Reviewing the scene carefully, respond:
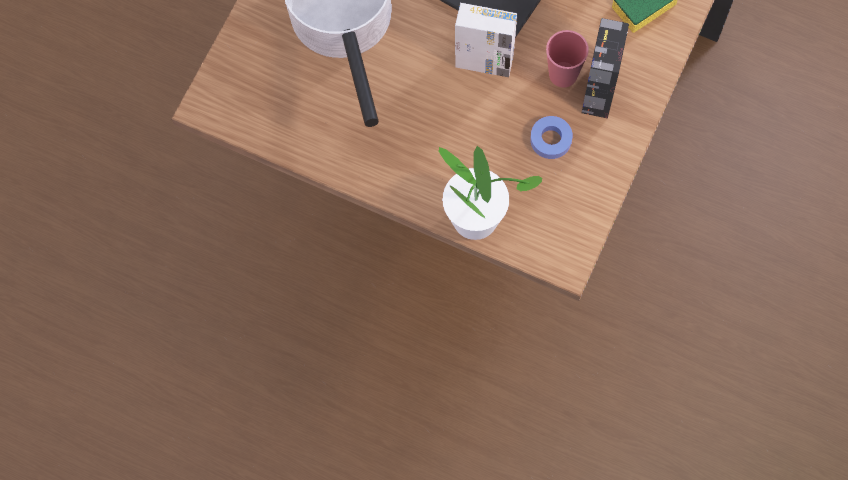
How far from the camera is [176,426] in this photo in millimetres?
3146

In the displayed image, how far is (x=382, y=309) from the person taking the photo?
3.214 meters

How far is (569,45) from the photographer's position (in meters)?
2.382

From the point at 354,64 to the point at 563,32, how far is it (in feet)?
1.074

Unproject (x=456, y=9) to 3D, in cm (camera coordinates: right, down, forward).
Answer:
(5.3, -37.4, 246.3)

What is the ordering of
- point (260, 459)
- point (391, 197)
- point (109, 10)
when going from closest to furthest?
point (391, 197), point (260, 459), point (109, 10)

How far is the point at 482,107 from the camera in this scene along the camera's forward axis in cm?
241.2

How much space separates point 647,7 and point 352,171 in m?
0.540

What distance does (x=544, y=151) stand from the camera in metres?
2.367

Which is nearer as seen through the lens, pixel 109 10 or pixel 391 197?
pixel 391 197

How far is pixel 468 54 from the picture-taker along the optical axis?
237.7cm

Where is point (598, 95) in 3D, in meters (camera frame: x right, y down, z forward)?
(0.268, -0.222, 2.326)

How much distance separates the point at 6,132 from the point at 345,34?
50.69 inches

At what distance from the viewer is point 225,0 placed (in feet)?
11.306

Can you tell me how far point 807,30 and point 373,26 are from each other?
138.5cm

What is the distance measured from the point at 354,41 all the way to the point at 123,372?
3.766ft

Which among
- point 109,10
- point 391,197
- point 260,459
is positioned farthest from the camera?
point 109,10

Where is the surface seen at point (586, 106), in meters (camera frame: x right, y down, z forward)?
(0.255, -0.209, 2.376)

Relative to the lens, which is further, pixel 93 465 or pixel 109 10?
pixel 109 10

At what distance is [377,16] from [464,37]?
0.146 meters

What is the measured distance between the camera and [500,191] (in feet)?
7.458

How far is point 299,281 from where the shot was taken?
3.237 metres

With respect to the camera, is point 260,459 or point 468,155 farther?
point 260,459
